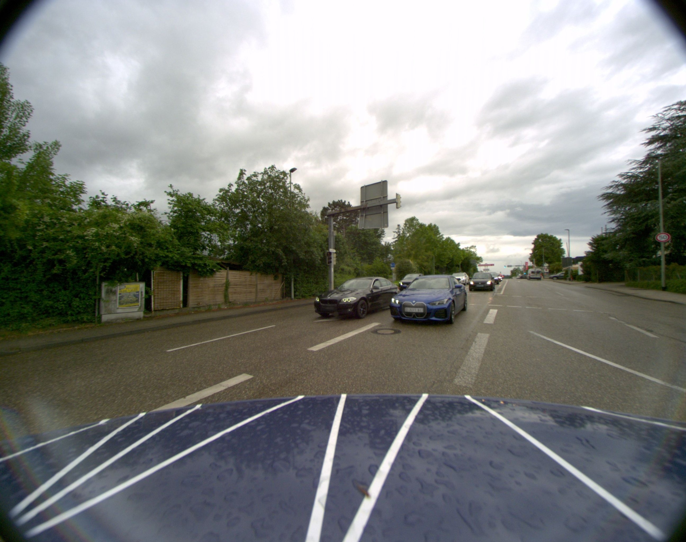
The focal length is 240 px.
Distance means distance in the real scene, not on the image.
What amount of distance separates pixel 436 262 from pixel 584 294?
109ft

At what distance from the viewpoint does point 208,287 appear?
38.5 feet

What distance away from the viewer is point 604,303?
11.3 metres

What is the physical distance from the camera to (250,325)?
8.76m

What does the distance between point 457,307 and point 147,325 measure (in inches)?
430

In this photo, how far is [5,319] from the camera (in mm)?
6793

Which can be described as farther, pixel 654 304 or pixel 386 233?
pixel 386 233

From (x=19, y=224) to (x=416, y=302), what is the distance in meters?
10.8

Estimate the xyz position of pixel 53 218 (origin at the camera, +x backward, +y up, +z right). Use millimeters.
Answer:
(-7429, 1694, -8972)

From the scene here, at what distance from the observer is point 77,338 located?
7086 millimetres

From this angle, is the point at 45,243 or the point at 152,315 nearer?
the point at 45,243

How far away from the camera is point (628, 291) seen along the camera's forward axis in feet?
51.6

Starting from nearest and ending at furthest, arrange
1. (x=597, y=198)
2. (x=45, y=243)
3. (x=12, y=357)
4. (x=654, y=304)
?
(x=12, y=357) → (x=45, y=243) → (x=654, y=304) → (x=597, y=198)

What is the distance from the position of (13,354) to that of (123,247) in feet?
11.5

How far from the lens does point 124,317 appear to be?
871 centimetres

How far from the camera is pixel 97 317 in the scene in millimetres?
8243

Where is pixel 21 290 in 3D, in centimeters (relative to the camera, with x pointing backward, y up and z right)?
(-697, -48, -935)

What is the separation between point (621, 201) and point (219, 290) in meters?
31.2

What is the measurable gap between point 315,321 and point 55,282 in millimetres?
8186

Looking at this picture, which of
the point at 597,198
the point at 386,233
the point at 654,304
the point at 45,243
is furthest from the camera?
the point at 386,233

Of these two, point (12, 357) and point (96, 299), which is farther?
point (96, 299)

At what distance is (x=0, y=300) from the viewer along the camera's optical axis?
673 cm

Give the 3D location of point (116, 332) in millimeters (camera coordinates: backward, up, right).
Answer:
(-7836, -1899, -7428)
